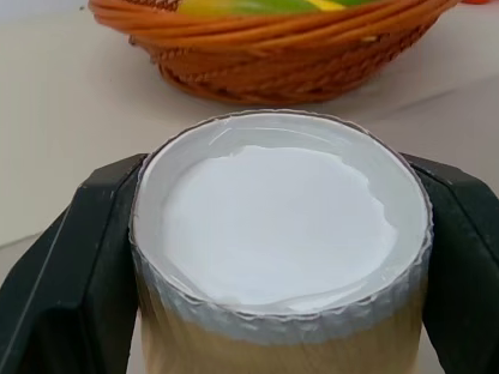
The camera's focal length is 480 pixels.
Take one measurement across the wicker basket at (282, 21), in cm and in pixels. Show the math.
Actual span ≈ 22.3 cm
Opposite edges: (93, 12), (428, 28)
Span in the image = √((428 - 93)² + (28 - 12)²) = 335 px
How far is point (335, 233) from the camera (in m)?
0.077
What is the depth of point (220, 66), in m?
0.298
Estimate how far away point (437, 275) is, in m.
0.075
